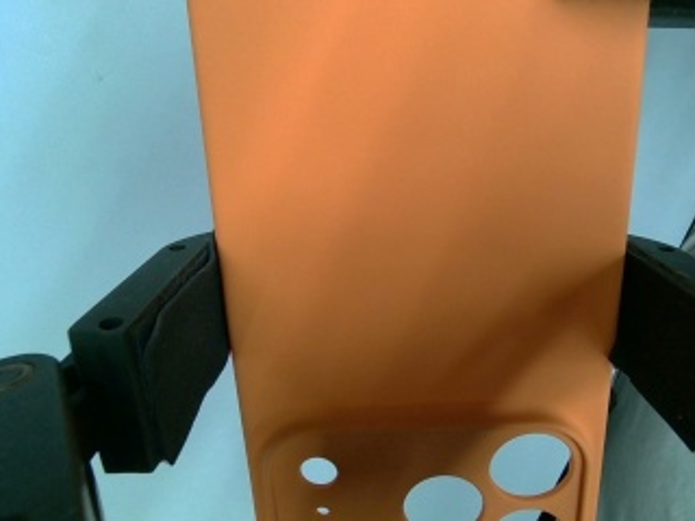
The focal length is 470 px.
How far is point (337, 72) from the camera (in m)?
0.072
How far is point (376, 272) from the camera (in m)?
0.081
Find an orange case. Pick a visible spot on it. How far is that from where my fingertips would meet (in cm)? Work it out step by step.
Where the fingertips would meet: at (429, 287), depth ≈ 11.2 cm
Orange case: at (420, 124), depth ≈ 7.4 cm
Forward = object depth − fingertip depth = 7.4 − 11.2 = -3.8 cm
Right of the fingertips ≈ -0.5 cm
Down from the fingertips ≈ -2.8 cm
Straight-line distance = √(forward² + right² + down²) = √((-3.8)² + (-0.5)² + (-2.8)²) = 4.7 cm
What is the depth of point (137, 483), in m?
0.186
